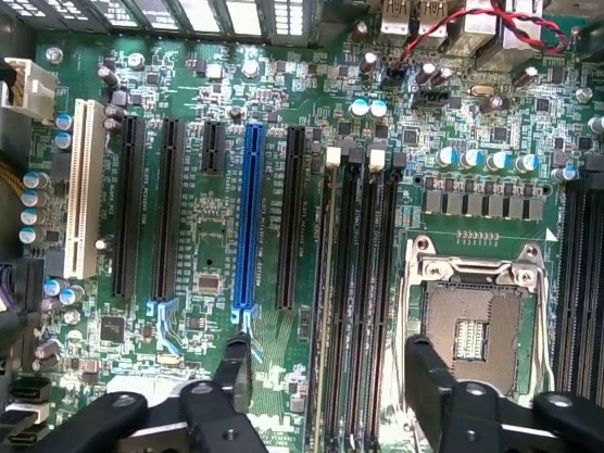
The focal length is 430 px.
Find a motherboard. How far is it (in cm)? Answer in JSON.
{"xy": [331, 206], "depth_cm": 19.7}
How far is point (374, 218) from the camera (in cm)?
21.5
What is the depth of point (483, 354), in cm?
21.7
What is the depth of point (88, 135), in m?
0.202
